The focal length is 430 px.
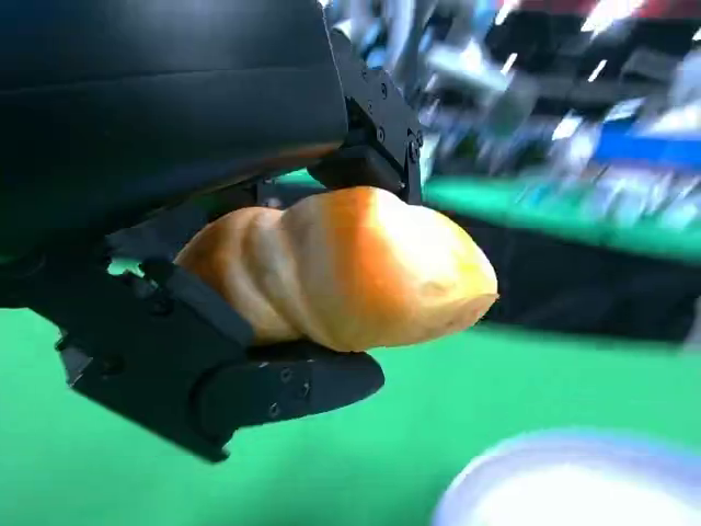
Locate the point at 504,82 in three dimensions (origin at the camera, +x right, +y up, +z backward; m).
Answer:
(0.514, 0.634, -1.489)

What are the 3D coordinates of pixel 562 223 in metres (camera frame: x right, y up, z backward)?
(0.370, 0.075, -0.772)

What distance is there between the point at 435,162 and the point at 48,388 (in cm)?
87.7

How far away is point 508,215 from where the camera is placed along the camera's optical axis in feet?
2.60

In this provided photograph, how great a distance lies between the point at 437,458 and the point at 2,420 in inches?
9.58

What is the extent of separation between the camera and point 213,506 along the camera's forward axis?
0.19m

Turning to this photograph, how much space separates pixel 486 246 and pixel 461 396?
54.7 centimetres

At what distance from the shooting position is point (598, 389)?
1.054 ft

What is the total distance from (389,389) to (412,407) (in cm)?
2.4

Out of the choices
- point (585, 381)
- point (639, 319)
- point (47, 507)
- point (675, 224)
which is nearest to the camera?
point (47, 507)

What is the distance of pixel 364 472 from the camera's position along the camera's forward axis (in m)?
0.22

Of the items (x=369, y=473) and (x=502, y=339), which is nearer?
(x=369, y=473)

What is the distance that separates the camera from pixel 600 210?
0.92 metres

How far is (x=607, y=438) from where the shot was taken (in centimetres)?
22.6

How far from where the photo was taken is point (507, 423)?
0.890ft

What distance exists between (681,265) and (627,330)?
5.68 inches

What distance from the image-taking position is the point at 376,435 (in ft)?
0.82

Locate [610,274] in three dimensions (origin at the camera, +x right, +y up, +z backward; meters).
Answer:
(0.451, -0.018, -0.761)

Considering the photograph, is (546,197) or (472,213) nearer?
(472,213)

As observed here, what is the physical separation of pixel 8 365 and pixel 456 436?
307mm

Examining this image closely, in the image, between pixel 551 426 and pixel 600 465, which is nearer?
pixel 600 465

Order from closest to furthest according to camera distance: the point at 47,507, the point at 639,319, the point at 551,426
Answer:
the point at 47,507, the point at 551,426, the point at 639,319

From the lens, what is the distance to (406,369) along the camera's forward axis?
33.1 centimetres
